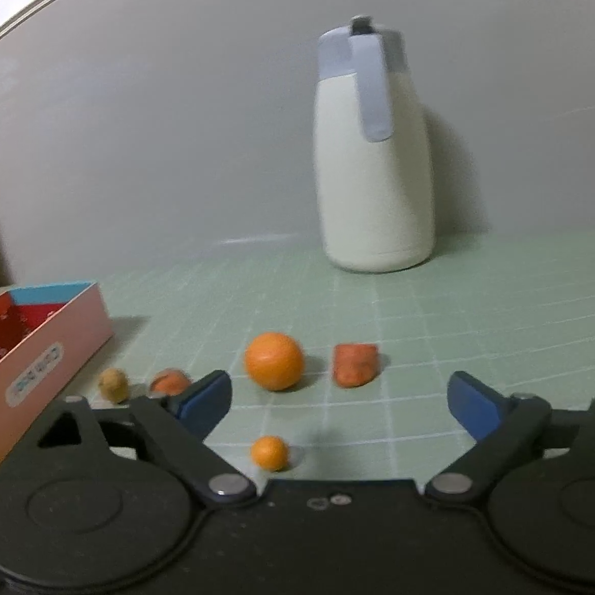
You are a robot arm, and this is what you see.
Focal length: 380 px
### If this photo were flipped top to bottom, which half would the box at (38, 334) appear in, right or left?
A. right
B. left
B.

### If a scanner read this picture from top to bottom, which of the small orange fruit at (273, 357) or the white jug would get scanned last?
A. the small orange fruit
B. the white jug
A.

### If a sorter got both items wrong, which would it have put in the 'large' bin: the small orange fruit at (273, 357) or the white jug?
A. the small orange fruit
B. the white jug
A.

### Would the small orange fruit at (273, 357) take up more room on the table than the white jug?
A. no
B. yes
A.

